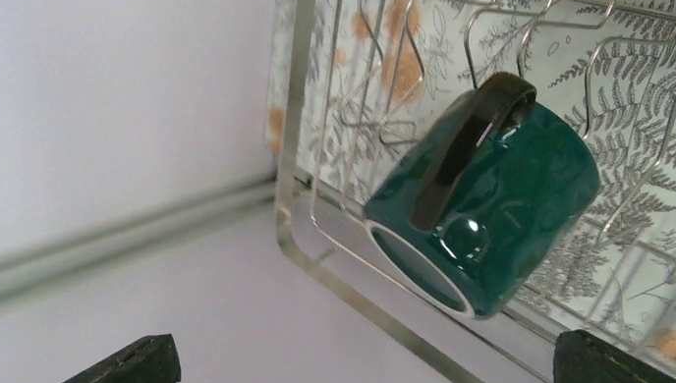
In camera coordinates, the dark green mug located at [481, 209] has a depth of 6.9 in.
In the comparison between the rack bars located at [410, 333] and the spot at pixel [461, 309], the closer to the camera is the spot at pixel [461, 309].
Out of the spot at pixel [427, 205] and the spot at pixel [207, 302], the one further from the camera is the spot at pixel [207, 302].
The distance between the lens and the spot at pixel [96, 373] is 2.9 in.
The distance between the camera and the spot at pixel [179, 268] comes out to 14.4 in.
The photo places the spot at pixel [190, 54] at a depth of 14.1 in.
As far as I can tell, the spot at pixel [164, 116] is 14.4 in from the camera.
